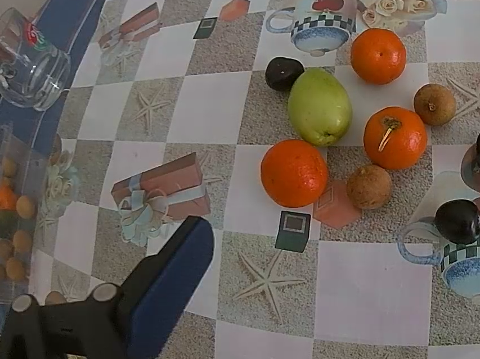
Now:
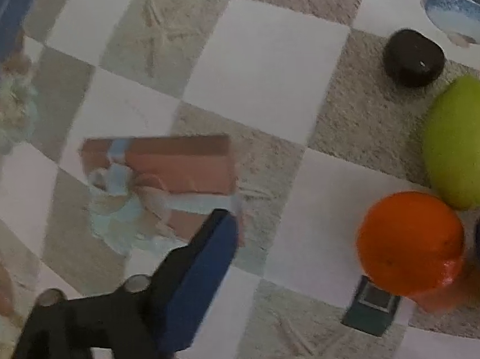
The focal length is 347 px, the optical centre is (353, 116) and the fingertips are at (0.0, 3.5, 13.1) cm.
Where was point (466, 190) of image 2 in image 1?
[310, 128]
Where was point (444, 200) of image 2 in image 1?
[307, 142]
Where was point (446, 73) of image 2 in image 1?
[303, 74]
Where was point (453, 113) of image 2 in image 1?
[294, 89]
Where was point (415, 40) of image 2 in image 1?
[279, 62]
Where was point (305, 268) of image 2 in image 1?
[247, 215]
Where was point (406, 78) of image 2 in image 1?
[280, 86]
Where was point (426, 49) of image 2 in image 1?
[287, 64]
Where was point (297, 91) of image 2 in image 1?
[228, 116]
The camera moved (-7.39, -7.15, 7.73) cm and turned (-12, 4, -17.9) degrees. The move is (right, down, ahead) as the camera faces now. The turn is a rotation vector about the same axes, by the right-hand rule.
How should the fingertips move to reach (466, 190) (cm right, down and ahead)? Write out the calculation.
Same point in image 1: (310, 128)
Lens distortion: small
Without the rotation = (310, 128) rotated by (12, -4, 17.9) degrees = (294, 37)
Disparity in x = 294 - 466 = -172 px
Pixels from centre = 294 - 353 = -59 px
Depth = (focal length * move right - pixels from centre * move ahead) / disparity = (347 * (-7.39) - (-59) * 7.73) / (-172) = (-2564.33 - (-456.07)) / (-172) = -2108.26 / (-172) = 12.3 cm
Right of the camera: about 4.2 cm
Down from the camera: about 2.8 cm
From the fingertips = (right, down, depth) - fingertips = (4.2, 2.8, 12.3) - (0.0, 3.5, 13.1) = (4.2, -0.7, -0.8) cm
Would the fingertips close on that exact spot? maybe
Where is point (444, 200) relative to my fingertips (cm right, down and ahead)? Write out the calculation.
Same point in image 1: (307, 142)
Lens distortion: small
Without the rotation = (307, 142) rotated by (12, -4, 17.9) degrees = (287, 50)
Disparity in x = 287 - 444 = -157 px
Pixels from centre = 287 - 353 = -66 px
Depth = (focal length * move right - pixels from centre * move ahead) / disparity = (347 * (-7.39) - (-66) * 7.73) / (-157) = (-2564.33 - (-510.18)) / (-157) = -2054.15 / (-157) = 13.1 cm
Right of the camera: about 3.6 cm
Down from the camera: about 3.3 cm
From the fingertips = (right, down, depth) - fingertips = (3.6, 3.3, 13.1) - (0.0, 3.5, 13.1) = (3.6, -0.2, 0.0) cm
Would the fingertips close on that exact spot? maybe
